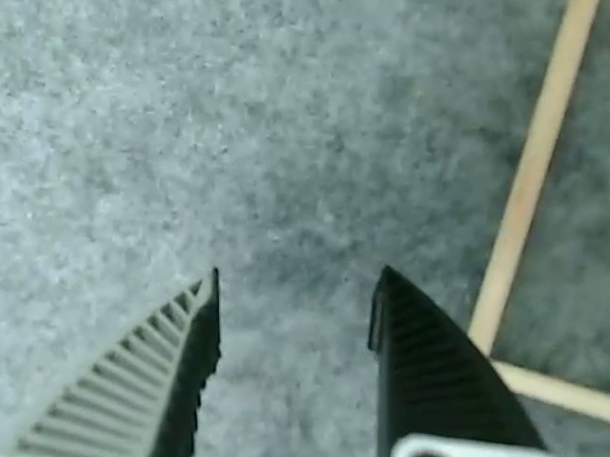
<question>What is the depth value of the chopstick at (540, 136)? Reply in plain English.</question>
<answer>The chopstick at (540, 136) is at a depth of 11.5 centimetres.</answer>
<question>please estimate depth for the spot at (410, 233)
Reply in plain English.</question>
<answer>The range from the camera to the spot at (410, 233) is 12.2 centimetres.</answer>
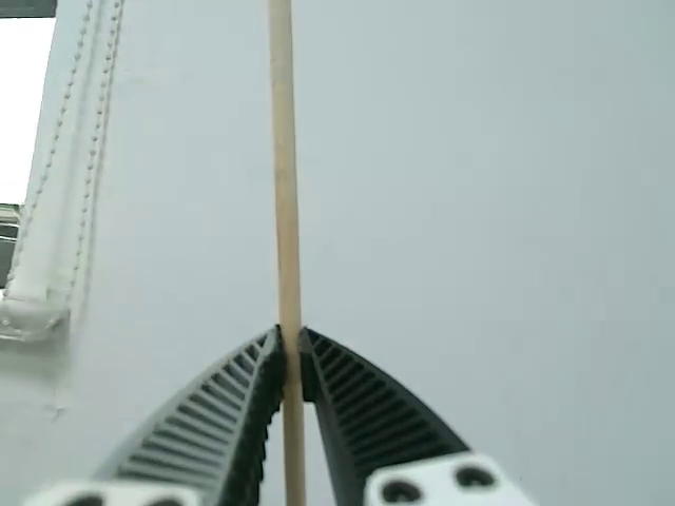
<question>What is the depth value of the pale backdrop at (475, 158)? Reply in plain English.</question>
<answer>The pale backdrop at (475, 158) is at a depth of 36.2 centimetres.</answer>
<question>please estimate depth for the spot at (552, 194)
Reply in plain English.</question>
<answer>The range from the camera to the spot at (552, 194) is 35.7 centimetres.</answer>
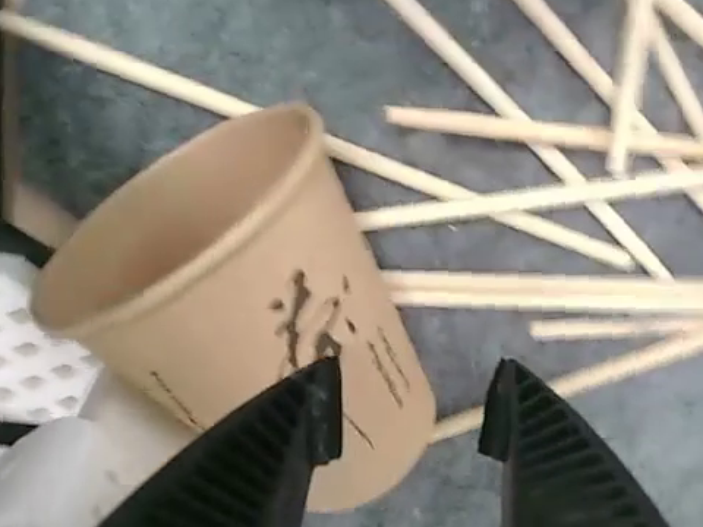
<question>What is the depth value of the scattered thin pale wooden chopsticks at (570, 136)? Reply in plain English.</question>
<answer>The scattered thin pale wooden chopsticks at (570, 136) is at a depth of 20.3 centimetres.</answer>
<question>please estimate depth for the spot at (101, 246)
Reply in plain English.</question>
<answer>The range from the camera to the spot at (101, 246) is 18.9 centimetres.</answer>
